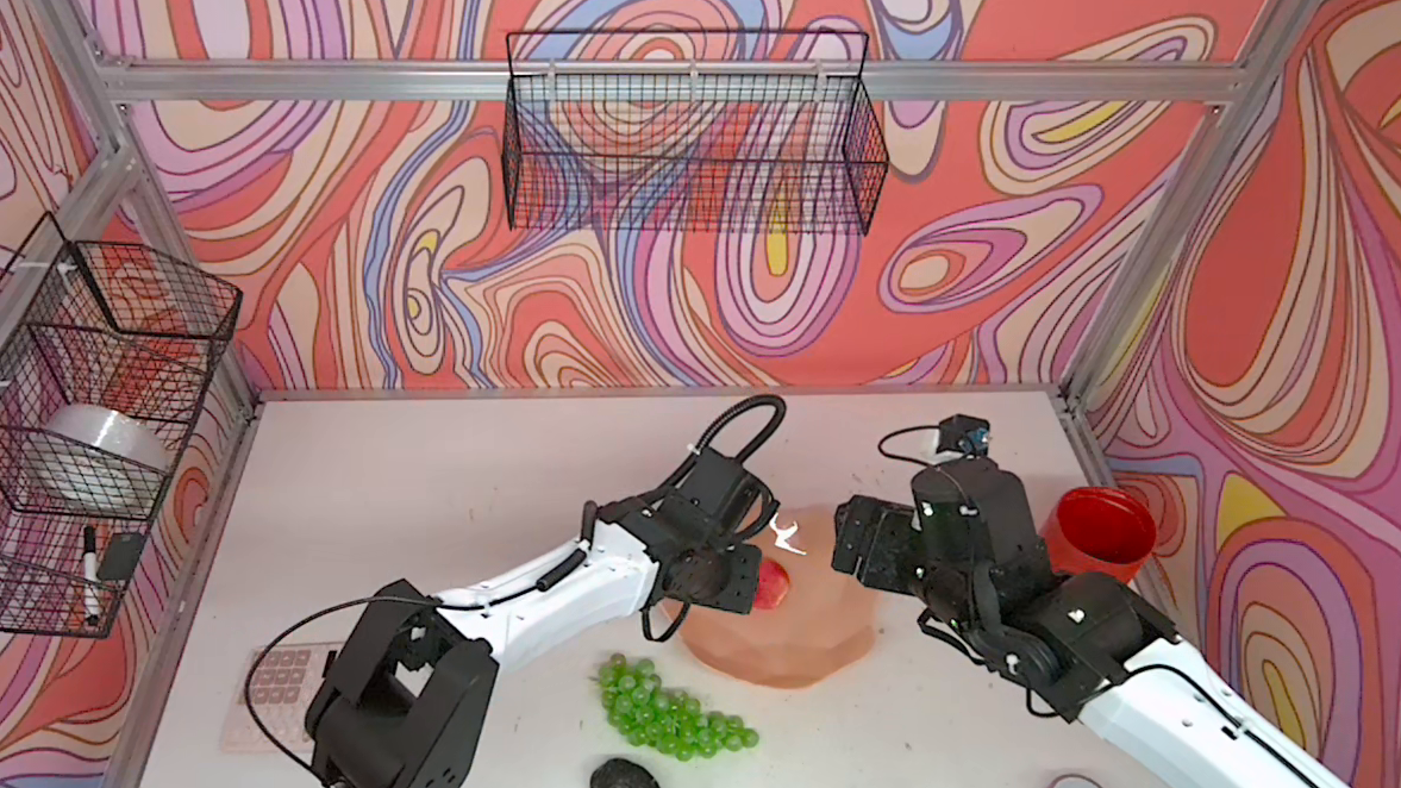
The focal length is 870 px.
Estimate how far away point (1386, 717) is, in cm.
77.1
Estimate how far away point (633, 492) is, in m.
1.128
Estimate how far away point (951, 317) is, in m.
1.183
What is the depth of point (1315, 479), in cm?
84.6
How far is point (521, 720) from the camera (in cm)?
92.7
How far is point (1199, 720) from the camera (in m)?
0.478
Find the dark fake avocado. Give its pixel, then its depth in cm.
(621, 787), 82.8 cm
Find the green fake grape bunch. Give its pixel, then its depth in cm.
(637, 704), 87.8 cm
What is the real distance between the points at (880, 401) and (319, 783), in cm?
95.9
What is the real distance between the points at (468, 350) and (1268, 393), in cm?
94.9
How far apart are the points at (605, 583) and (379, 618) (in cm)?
16.2
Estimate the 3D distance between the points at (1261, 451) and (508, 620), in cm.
84.7
